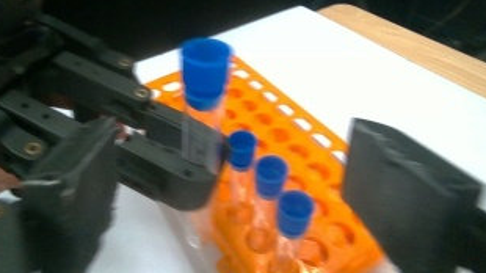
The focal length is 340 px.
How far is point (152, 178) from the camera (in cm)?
13.4
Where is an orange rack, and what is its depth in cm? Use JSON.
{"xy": [339, 251], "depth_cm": 20.3}
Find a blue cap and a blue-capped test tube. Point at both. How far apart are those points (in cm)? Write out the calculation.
Blue cap: pixel (206, 52), depth ≈ 10.9 cm
Blue-capped test tube: pixel (270, 165), depth ≈ 16.5 cm
Offset in the image plane ≈ 5.4 cm
Depth offset = 16.5 − 10.9 = 5.6 cm
Total distance = √(offset in the image plane² + depth offset²) = √(5.4² + 5.6²) = 7.8 cm
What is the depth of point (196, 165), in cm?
13.3
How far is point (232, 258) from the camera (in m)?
0.215
